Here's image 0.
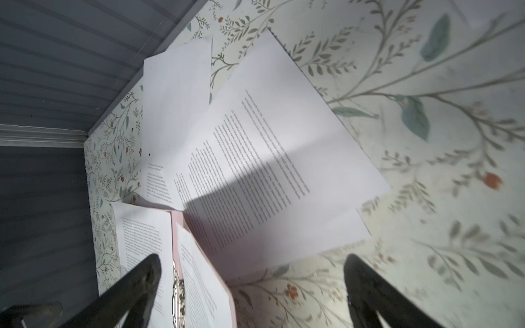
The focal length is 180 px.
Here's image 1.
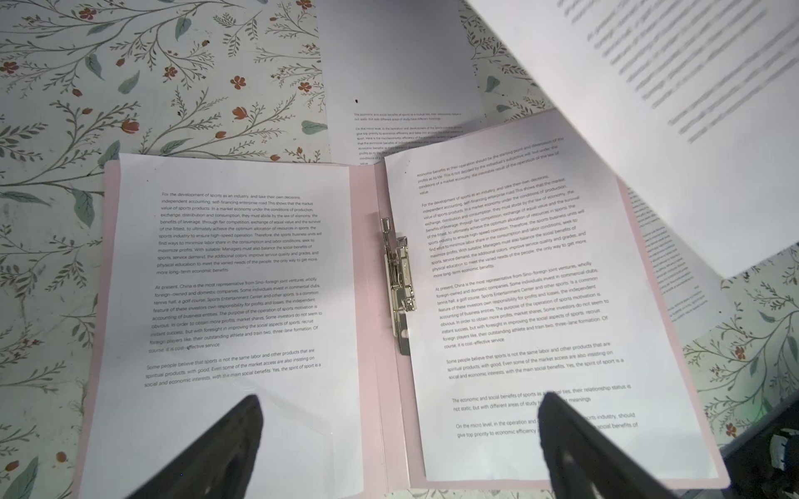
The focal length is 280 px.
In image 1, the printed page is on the right.
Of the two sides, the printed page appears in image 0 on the left.
